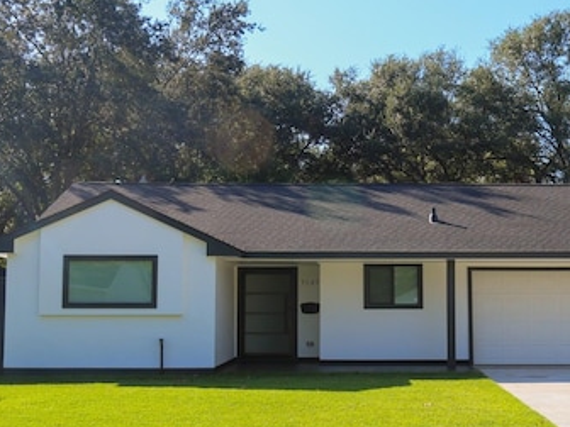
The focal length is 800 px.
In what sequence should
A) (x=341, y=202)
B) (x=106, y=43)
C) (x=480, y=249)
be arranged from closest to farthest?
(x=480, y=249), (x=341, y=202), (x=106, y=43)

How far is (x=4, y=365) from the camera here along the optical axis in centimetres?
1608

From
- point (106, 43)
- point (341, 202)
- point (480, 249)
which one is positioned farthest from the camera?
point (106, 43)

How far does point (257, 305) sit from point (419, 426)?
30.3 ft

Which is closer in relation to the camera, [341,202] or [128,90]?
[341,202]

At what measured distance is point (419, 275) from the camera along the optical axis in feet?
54.7

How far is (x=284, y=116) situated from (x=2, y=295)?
19.6 m

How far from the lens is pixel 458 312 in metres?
16.4

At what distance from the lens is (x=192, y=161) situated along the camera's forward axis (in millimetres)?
32228

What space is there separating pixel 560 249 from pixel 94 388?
9132 mm

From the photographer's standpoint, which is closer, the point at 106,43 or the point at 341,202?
the point at 341,202

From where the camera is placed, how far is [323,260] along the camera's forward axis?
16143 millimetres

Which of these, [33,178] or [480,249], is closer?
[480,249]

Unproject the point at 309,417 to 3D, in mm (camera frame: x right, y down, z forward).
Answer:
(307, 2532, 9844)

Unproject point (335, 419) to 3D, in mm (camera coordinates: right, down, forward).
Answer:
(610, 2510, 9647)

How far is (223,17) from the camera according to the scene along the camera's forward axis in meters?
33.7

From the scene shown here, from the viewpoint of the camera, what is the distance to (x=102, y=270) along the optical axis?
15.8 metres

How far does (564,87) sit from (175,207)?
22.8 meters

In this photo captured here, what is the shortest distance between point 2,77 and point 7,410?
20.8m

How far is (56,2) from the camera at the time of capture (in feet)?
100

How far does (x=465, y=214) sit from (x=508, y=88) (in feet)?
63.0

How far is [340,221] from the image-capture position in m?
17.7

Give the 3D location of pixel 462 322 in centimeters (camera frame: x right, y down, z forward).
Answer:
(371, 229, 1641)
